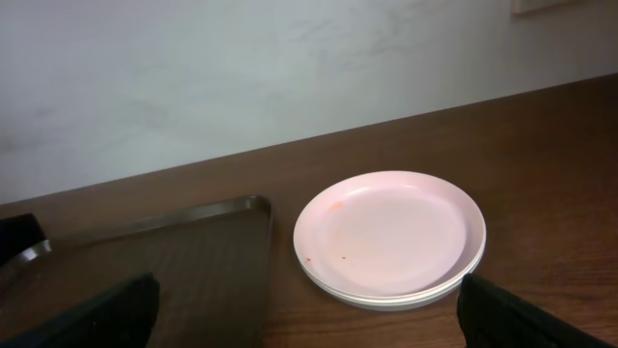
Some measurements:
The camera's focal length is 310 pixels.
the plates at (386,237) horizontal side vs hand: Right
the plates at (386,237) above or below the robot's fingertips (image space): Above
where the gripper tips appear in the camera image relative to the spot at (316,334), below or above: Above
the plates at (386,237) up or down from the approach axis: Down
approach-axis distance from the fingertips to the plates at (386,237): 202 millimeters
